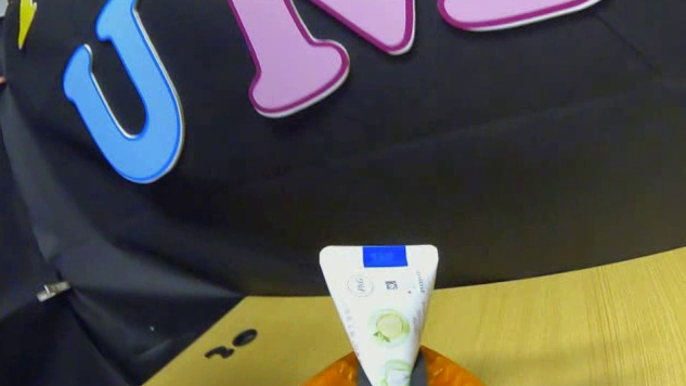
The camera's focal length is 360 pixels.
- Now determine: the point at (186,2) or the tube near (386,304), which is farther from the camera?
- the point at (186,2)
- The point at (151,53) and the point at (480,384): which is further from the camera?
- the point at (151,53)
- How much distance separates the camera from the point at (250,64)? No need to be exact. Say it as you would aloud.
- thirty-five centimetres
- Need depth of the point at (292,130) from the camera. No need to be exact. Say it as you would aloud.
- thirty-eight centimetres
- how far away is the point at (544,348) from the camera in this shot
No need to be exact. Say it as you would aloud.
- twenty-seven centimetres
